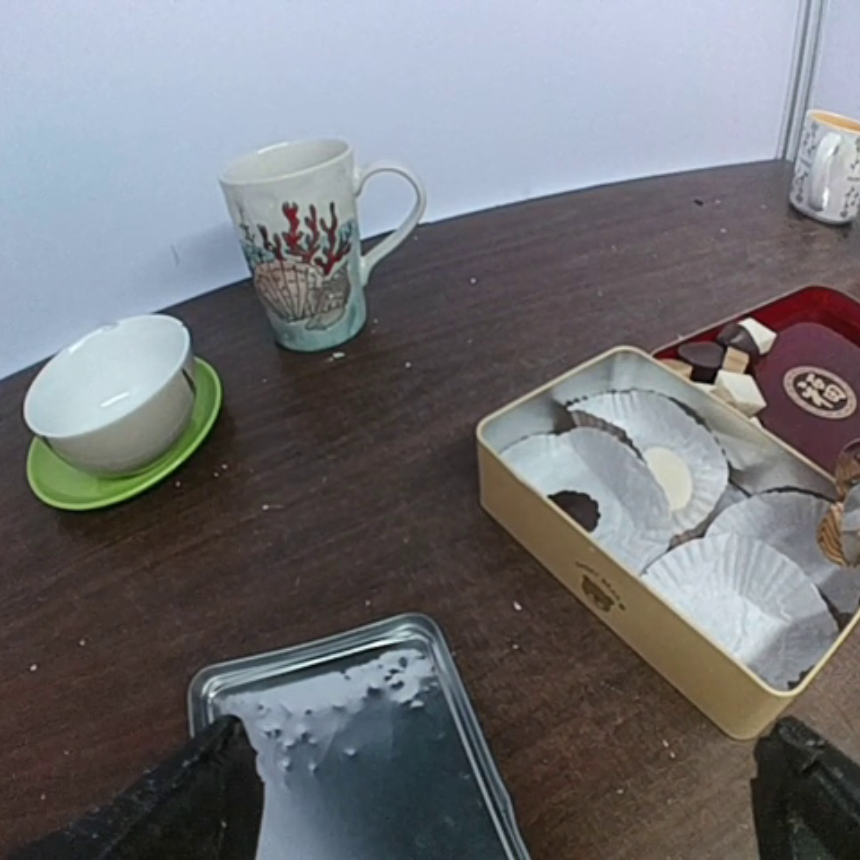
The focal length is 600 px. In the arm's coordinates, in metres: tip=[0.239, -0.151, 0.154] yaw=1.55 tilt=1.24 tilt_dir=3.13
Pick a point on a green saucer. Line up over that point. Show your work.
Green saucer: at (58, 482)
Where the gripper would land: below the picture
Error right in the picture ≈ -0.293 m
Error up in the picture ≈ 0.180 m
Picture right, in the arm's axes = (cos(yaw), sin(yaw)) = (cos(1.55), sin(1.55)) = (0.021, 1.000)
Picture up, in the arm's axes = (-sin(yaw), cos(yaw)) = (-1.000, 0.021)
Move = error right × picture right + error up × picture up = -0.293 × (0.021, 1.000) + 0.180 × (-1.000, 0.021) = (-0.186, -0.289) m
Goal = tip + move = (0.239, -0.151) + (-0.186, -0.289) = (0.053, -0.440) m
Distance to move = √((-0.186)² + (-0.289)²) = 0.344 m
Lined up to begin with (within 0.02 m)? 0.344 ≥ 0.02, so no
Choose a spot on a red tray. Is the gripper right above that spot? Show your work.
Red tray: at (841, 377)
Where the gripper would land: below the picture
Error right in the picture ≈ 0.240 m
Error up in the picture ≈ 0.294 m
Picture right, in the arm's axes = (cos(yaw), sin(yaw)) = (cos(1.55), sin(1.55)) = (0.021, 1.000)
Picture up, in the arm's axes = (-sin(yaw), cos(yaw)) = (-1.000, 0.021)
Move = error right × picture right + error up × picture up = 0.240 × (0.021, 1.000) + 0.294 × (-1.000, 0.021) = (-0.289, 0.246) m
Goal = tip + move = (0.239, -0.151) + (-0.289, 0.246) = (-0.050, 0.095) m
Distance to move = √((-0.289)² + 0.246²) = 0.380 m
Lined up (within 0.02 m)? 0.380 ≥ 0.02, so no
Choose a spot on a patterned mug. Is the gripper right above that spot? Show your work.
Patterned mug: at (292, 192)
Where the gripper would land: below the picture
Error right in the picture ≈ -0.134 m
Error up in the picture ≈ 0.316 m
Picture right, in the arm's axes = (cos(yaw), sin(yaw)) = (cos(1.55), sin(1.55)) = (0.021, 1.000)
Picture up, in the arm's axes = (-sin(yaw), cos(yaw)) = (-1.000, 0.021)
Move = error right × picture right + error up × picture up = -0.134 × (0.021, 1.000) + 0.316 × (-1.000, 0.021) = (-0.319, -0.127) m
Goal = tip + move = (0.239, -0.151) + (-0.319, -0.127) = (-0.080, -0.278) m
Distance to move = √((-0.319)² + (-0.127)²) = 0.343 m
Lined up (within 0.02 m)? 0.343 ≥ 0.02, so no
